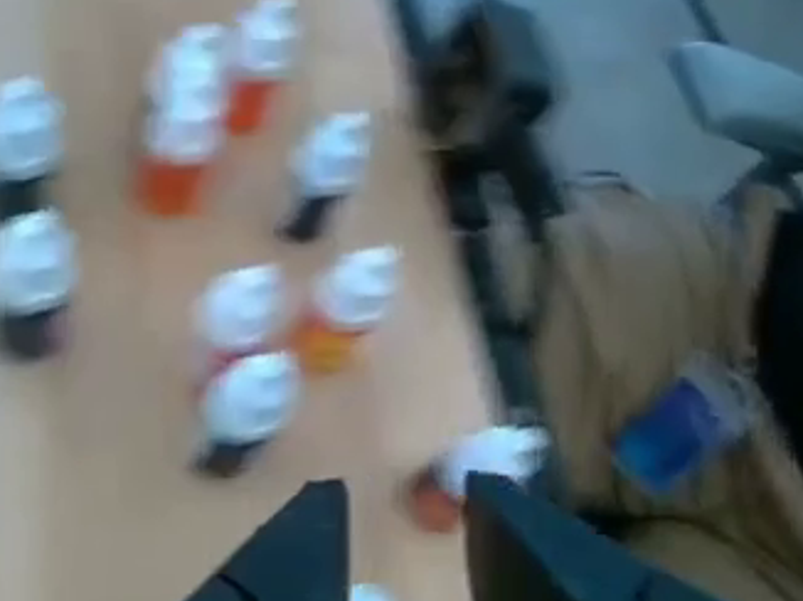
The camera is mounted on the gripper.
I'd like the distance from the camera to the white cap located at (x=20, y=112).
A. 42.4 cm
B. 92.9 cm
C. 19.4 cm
C.
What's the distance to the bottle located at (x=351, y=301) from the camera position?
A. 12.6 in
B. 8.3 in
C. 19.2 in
B.
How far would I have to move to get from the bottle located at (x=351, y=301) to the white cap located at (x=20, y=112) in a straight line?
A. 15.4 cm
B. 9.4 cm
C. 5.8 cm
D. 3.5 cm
B.
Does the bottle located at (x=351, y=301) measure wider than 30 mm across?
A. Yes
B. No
B.
